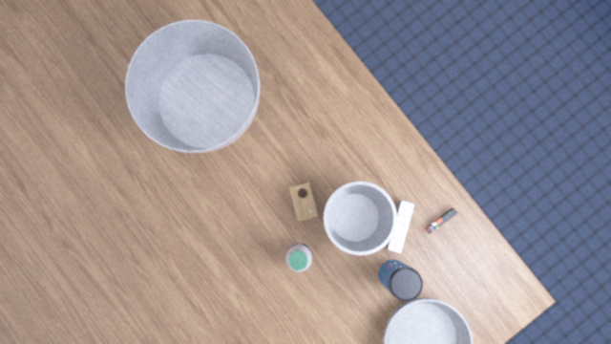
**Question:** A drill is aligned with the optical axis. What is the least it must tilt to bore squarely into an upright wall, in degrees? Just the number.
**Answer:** 86

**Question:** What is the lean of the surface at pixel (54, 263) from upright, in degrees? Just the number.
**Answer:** 90

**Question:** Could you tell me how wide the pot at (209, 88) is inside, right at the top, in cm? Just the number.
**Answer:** 21.2

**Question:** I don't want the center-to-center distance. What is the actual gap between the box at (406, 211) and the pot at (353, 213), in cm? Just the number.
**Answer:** 1.7

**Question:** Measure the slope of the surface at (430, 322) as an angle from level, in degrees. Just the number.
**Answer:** 0

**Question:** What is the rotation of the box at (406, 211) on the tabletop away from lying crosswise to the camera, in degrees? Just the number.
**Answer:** 73

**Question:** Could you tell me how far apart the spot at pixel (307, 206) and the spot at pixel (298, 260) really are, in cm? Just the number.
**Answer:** 13.0

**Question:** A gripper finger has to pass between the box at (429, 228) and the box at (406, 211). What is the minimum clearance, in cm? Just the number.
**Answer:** 3.4

